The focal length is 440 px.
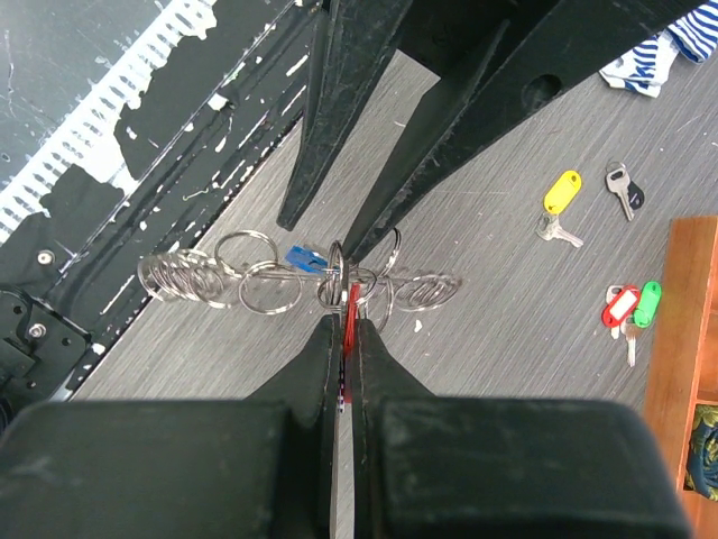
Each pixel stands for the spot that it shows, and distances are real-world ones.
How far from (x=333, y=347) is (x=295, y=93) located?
303mm

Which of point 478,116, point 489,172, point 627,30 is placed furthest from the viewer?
point 489,172

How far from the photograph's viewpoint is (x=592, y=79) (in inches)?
16.53

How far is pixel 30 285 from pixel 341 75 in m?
0.33

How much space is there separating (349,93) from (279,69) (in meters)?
0.28

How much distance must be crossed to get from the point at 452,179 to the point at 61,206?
0.32 metres

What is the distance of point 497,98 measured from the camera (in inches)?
4.38

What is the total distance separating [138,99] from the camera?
1.109 feet

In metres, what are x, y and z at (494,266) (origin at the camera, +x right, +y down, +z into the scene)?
(0.131, -0.007, 0.408)

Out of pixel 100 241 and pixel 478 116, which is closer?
pixel 478 116

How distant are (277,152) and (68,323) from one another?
21.1 centimetres

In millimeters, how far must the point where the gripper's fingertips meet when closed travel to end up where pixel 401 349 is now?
252

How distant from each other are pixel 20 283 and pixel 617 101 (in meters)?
0.55

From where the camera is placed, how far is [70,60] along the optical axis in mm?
327

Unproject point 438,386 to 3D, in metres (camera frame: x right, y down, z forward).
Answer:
(0.078, 0.102, 0.401)

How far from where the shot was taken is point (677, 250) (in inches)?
17.06

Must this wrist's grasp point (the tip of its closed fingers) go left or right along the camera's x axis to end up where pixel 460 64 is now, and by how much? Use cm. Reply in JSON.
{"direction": "right", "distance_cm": 3.5}

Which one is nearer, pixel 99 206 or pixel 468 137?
pixel 468 137

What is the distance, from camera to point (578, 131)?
0.42 meters

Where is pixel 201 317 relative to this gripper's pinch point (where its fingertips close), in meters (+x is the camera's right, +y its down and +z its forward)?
(-0.121, 0.017, 0.208)

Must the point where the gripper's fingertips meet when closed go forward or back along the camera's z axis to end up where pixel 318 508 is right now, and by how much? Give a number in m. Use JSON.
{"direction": "back", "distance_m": 0.075}

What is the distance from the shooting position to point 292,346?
1.224 ft

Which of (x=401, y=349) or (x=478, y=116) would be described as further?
(x=401, y=349)

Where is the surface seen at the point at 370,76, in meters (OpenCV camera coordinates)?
(0.005, -0.051, 0.113)

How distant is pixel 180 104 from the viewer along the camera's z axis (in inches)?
13.56

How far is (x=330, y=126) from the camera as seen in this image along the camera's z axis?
12.2cm

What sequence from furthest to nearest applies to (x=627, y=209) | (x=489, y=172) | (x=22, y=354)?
1. (x=627, y=209)
2. (x=489, y=172)
3. (x=22, y=354)
